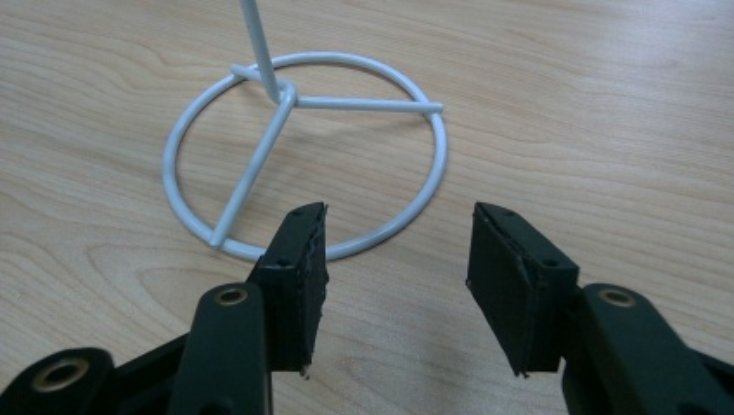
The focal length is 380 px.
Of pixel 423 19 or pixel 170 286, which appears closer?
pixel 170 286

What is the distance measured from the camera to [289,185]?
0.17 m

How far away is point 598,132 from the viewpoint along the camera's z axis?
187mm

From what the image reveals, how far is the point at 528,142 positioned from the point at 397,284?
0.328 feet

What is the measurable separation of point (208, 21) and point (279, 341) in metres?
0.26

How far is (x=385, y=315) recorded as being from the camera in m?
0.14

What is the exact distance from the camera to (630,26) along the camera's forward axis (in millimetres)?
240

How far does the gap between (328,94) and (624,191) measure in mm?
152

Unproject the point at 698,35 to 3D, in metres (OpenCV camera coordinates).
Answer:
(0.206, -0.107, 0.232)

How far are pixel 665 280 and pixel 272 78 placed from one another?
0.567 ft

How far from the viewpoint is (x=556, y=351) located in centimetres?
7.2

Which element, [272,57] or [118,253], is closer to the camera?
[118,253]

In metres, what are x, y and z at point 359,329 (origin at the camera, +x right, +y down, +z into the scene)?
(-0.003, 0.044, 0.134)

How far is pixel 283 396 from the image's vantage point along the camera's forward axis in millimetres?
122

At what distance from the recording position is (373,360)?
0.419 feet

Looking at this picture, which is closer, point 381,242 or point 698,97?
point 381,242

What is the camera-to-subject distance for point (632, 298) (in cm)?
6.5

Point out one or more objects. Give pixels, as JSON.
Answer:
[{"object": "base ring", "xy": [364, 104]}]
